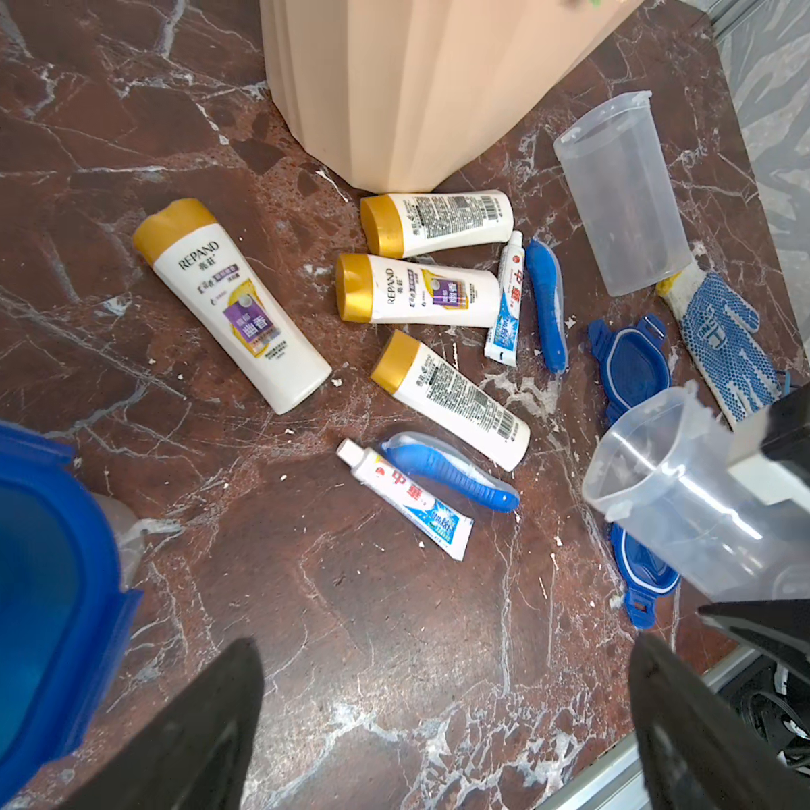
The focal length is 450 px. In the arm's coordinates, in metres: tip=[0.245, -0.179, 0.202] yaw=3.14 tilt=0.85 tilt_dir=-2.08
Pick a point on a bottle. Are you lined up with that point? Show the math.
Bottle: at (187, 246)
Where the gripper would land, going straight down: (281, 576)
Gap right in the picture ≈ -0.065 m
Gap up in the picture ≈ 0.164 m
Picture right, in the arm's axes = (cos(yaw), sin(yaw)) = (cos(3.14), sin(3.14)) = (-1.000, 0.002)
Picture up, in the arm's axes = (-sin(yaw), cos(yaw)) = (-0.002, -1.000)
Move = gap right × picture right + gap up × picture up = -0.065 × (-1.000, 0.002) + 0.164 × (-0.002, -1.000) = (0.065, -0.164) m
New position = tip + move = (0.245, -0.179) + (0.065, -0.164) = (0.310, -0.343) m
Length of the move = √(0.065² + (-0.164)²) = 0.176 m
Lined up (within 0.02 m)? 0.176 ≥ 0.02, so no
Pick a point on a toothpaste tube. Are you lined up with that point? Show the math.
Toothpaste tube: at (502, 339)
Where the gripper would land, going straight down: (281, 576)
Gap right in the picture ≈ 0.151 m
Gap up in the picture ≈ 0.158 m
Picture right, in the arm's axes = (cos(yaw), sin(yaw)) = (cos(3.14), sin(3.14)) = (-1.000, 0.002)
Picture up, in the arm's axes = (-sin(yaw), cos(yaw)) = (-0.002, -1.000)
Move = gap right × picture right + gap up × picture up = 0.151 × (-1.000, 0.002) + 0.158 × (-0.002, -1.000) = (-0.151, -0.158) m
New position = tip + move = (0.245, -0.179) + (-0.151, -0.158) = (0.094, -0.337) m
Length of the move = √((-0.151)² + (-0.158)²) = 0.219 m
Lined up (within 0.02 m)? 0.219 ≥ 0.02, so no
